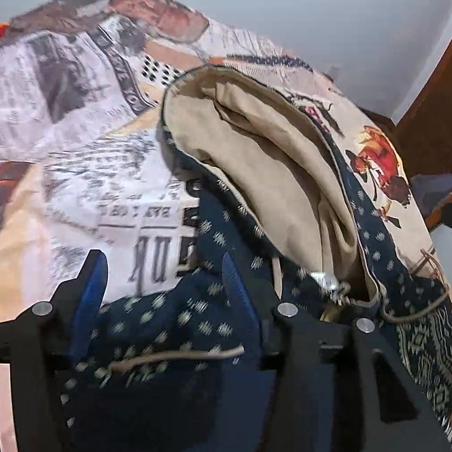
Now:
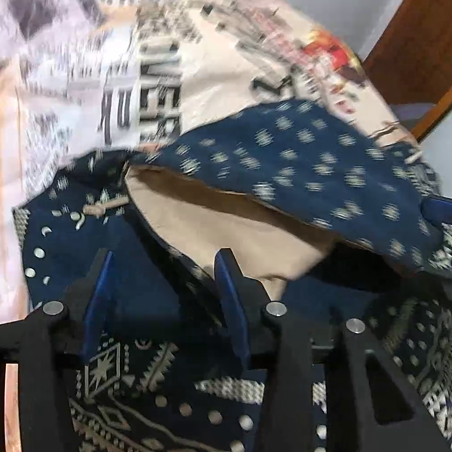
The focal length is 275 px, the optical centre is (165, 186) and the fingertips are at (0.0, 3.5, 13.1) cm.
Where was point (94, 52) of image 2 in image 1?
[131, 177]
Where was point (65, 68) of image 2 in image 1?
[97, 196]
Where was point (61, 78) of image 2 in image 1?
[91, 209]
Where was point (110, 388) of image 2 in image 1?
out of view
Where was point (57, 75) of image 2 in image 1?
[86, 205]
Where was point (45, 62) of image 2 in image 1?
[73, 178]
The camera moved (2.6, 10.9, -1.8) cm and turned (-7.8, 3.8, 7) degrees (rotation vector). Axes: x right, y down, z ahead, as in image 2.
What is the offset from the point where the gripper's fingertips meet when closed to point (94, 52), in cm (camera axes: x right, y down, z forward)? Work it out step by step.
In image 1: (131, 177)
Lens distortion: too large to triangulate
Depth: about 26.9 cm
Right of the camera: about -7.8 cm
Down from the camera: about -14.7 cm
Offset = (right, down, depth) - fingertips = (-7.8, -14.7, 26.9) - (0.0, 3.5, 13.1) = (-7.8, -18.2, 13.8) cm
Would the fingertips close on that exact spot? no
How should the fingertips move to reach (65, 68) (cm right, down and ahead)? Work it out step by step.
In image 1: (97, 196)
Lens distortion: too large to triangulate
Depth: about 25.3 cm
Right of the camera: about -10.3 cm
Down from the camera: about -12.3 cm
Offset = (right, down, depth) - fingertips = (-10.3, -12.3, 25.3) - (0.0, 3.5, 13.1) = (-10.3, -15.8, 12.2) cm
Would the fingertips close on that exact spot? no
